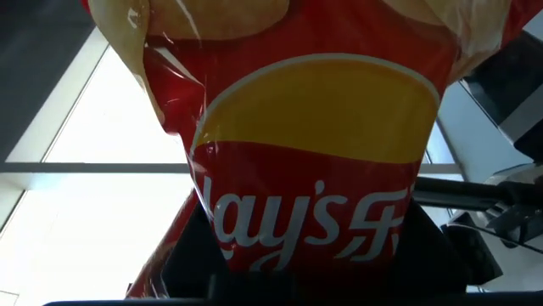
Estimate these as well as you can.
- Compare the depth of the point at x=60, y=30 and the point at x=525, y=69. Which is farther?
- The point at x=60, y=30.
- Compare the depth of the point at x=30, y=136 and the point at x=88, y=87. Which is farther?
- The point at x=88, y=87.
- Compare the depth of the point at x=87, y=146 and the point at x=26, y=178. Which is farther?
- The point at x=87, y=146.
- Based on this photo, what's the distance between the point at x=525, y=69 and the point at x=87, y=146? Measure in cm. No need to be exact.
- About 196 cm.
- Please report the distance between the lens and the point at x=84, y=105. Measure in cm. No need to be exact.
- About 180 cm.
- Report the point-to-point distance between the point at x=26, y=178 and the point at x=88, y=87. Measure in cm. No need to be exact.
- About 74 cm.
